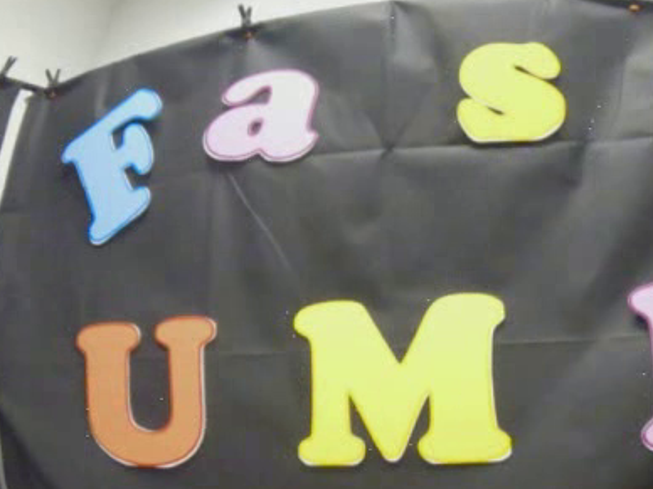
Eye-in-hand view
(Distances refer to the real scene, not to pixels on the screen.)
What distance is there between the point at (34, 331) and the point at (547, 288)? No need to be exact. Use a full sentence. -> The segment joining the point at (34, 331) and the point at (547, 288) has a length of 1068 millimeters.
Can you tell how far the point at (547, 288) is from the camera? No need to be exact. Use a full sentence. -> The range from the camera to the point at (547, 288) is 819 millimeters.
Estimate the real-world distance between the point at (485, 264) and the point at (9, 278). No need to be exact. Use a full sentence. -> The segment joining the point at (485, 264) and the point at (9, 278) has a length of 1077 millimeters.
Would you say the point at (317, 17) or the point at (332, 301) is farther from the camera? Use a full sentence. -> Measured from the camera, the farther of the point at (317, 17) and the point at (332, 301) is the point at (317, 17).
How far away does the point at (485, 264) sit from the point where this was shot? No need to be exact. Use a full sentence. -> From where the picture was taken, the point at (485, 264) is about 866 millimeters away.
